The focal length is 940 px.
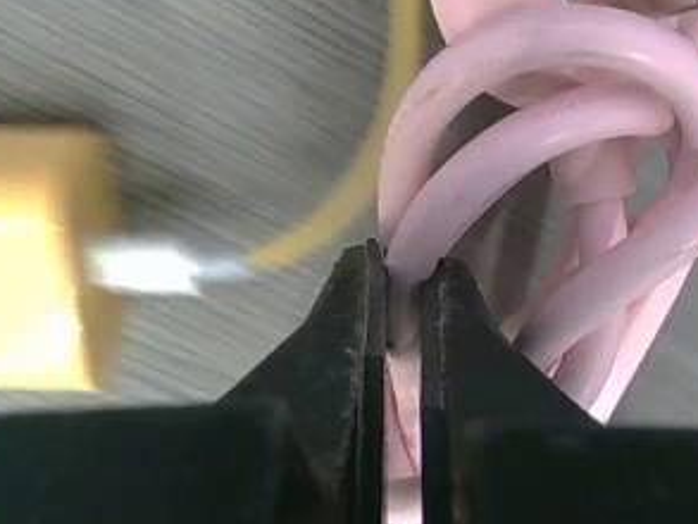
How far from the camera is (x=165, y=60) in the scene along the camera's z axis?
0.155m

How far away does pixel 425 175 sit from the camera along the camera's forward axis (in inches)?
4.95

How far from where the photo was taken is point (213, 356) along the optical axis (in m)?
0.193

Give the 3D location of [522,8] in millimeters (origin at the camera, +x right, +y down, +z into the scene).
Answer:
(22, -32, 113)

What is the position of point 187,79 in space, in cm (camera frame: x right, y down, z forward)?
(-2.7, -3.1, 15.7)

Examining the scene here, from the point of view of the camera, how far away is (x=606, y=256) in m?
0.117

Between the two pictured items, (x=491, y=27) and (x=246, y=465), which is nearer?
(x=246, y=465)

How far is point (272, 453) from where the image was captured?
0.128ft

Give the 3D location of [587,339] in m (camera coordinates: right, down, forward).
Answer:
(0.033, 0.011, 0.130)

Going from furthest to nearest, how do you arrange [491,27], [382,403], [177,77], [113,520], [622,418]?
[622,418], [177,77], [491,27], [382,403], [113,520]

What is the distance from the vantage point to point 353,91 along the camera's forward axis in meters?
0.157

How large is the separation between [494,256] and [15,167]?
3.27 inches

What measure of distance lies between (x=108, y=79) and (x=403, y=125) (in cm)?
6.2

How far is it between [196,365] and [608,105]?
0.364ft

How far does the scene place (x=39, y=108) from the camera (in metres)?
0.162

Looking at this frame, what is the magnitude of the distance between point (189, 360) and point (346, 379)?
106 mm

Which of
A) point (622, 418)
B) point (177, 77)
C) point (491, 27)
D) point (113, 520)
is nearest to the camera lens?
point (113, 520)

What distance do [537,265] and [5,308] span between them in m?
0.091

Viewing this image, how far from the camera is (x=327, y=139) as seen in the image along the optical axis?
0.533 ft

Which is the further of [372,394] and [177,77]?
[177,77]

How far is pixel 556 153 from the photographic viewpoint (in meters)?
0.116

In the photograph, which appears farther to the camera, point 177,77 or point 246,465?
point 177,77
